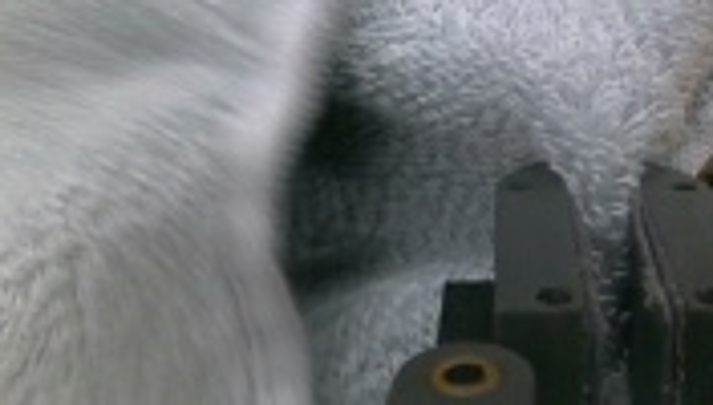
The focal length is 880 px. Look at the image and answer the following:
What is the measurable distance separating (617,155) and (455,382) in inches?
1.79

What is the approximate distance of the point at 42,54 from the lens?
0.14 metres

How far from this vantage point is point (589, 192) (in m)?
0.11

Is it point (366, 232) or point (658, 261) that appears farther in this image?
point (366, 232)

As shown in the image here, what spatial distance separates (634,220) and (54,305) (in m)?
0.07

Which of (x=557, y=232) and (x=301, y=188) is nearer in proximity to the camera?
(x=557, y=232)

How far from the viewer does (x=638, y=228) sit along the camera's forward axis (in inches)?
3.56

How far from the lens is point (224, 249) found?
4.33 inches

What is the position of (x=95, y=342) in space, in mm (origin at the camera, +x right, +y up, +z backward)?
(-29, -16, -109)

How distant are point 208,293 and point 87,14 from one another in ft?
0.17

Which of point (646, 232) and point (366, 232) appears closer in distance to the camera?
point (646, 232)

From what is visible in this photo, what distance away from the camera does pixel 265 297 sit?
111 millimetres

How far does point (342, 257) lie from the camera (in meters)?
0.14

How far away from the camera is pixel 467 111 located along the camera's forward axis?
0.12 m

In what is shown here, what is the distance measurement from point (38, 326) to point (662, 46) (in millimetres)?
83

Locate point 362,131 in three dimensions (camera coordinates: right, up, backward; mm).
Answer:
(1, 10, -131)

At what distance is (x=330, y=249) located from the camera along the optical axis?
0.460 feet

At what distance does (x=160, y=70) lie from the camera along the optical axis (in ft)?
0.42

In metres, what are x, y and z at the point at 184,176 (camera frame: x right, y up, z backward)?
(-0.020, 0.003, -0.111)

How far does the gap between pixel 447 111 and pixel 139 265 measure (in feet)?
0.14

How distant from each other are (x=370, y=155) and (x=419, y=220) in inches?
0.47
